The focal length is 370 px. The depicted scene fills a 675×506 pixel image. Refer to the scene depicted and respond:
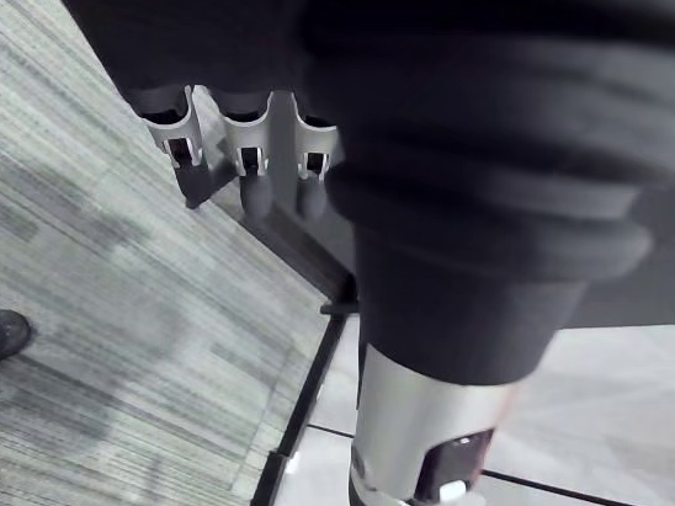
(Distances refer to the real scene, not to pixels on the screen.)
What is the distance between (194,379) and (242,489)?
0.242m

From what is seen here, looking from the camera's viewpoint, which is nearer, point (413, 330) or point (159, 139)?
point (413, 330)

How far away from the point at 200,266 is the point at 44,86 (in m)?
0.378

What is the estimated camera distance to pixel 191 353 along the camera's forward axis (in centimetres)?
68.2

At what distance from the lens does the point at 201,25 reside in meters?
0.065

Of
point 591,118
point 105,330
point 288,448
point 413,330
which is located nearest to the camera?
point 591,118

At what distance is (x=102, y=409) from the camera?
575mm

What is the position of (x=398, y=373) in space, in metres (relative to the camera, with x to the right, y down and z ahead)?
(0.012, 0.025, 0.076)

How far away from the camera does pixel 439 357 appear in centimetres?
6.9

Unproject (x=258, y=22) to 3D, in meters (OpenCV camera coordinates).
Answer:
(-0.013, -0.038, 0.063)

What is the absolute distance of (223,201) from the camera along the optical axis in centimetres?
77.6

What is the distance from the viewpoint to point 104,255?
610mm

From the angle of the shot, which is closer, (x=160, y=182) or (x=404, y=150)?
(x=404, y=150)

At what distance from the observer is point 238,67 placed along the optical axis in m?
0.072

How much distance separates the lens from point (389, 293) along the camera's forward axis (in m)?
0.069

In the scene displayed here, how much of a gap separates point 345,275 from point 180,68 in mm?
847

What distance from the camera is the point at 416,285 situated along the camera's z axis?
0.065 metres

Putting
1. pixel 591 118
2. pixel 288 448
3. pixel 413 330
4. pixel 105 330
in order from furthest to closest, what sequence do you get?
1. pixel 288 448
2. pixel 105 330
3. pixel 413 330
4. pixel 591 118

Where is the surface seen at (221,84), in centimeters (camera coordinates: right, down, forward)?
(-2.4, -3.5, 7.8)

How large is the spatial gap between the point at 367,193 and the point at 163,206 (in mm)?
711

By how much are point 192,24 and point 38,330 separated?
65.1 centimetres

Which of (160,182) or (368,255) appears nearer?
(368,255)

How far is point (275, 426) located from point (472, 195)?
0.827 meters
